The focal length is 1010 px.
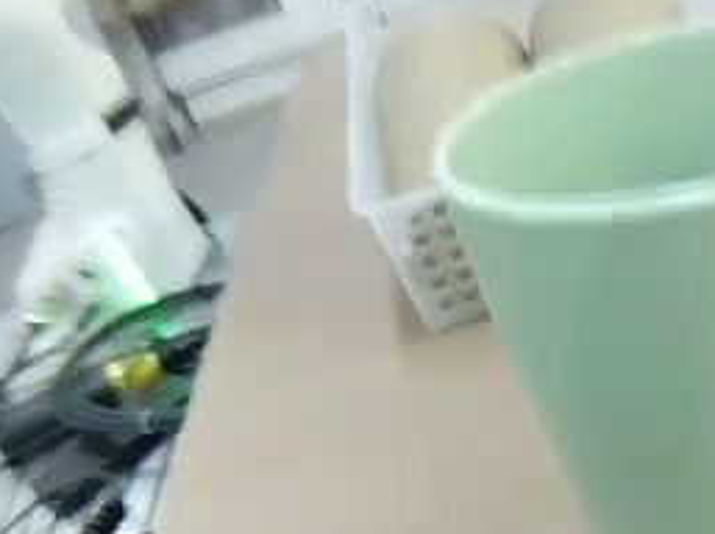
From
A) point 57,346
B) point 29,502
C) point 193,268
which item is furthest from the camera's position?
point 193,268

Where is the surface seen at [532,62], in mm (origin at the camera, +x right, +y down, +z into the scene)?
(86, -106, 509)

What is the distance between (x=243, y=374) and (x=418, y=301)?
9.8 centimetres

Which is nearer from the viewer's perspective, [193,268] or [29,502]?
[29,502]

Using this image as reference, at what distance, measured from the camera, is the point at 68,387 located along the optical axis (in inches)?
31.56

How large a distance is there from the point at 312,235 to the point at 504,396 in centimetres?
23.9

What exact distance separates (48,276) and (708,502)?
82.9 cm

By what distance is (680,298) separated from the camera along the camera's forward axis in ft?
0.458

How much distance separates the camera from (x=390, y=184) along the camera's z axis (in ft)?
1.497

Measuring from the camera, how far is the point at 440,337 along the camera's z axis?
1.451 feet

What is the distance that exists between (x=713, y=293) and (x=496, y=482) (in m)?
0.216

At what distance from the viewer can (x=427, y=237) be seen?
16.27 inches

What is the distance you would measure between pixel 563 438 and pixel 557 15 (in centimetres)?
36.3

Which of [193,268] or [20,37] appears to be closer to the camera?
[20,37]

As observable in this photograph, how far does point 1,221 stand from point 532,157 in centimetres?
441.8

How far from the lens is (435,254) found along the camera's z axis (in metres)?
0.420

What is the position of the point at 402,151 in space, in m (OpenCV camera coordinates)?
(0.019, -0.052, 0.460)

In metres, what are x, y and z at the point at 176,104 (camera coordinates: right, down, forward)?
(-0.782, -0.699, 4.273)

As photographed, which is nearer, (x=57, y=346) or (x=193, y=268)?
(x=57, y=346)

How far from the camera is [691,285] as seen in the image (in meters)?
0.138

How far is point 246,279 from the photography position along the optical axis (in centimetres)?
57.3

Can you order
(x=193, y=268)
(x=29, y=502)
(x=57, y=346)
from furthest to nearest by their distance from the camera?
(x=193, y=268)
(x=57, y=346)
(x=29, y=502)

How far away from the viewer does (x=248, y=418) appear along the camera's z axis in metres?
0.441
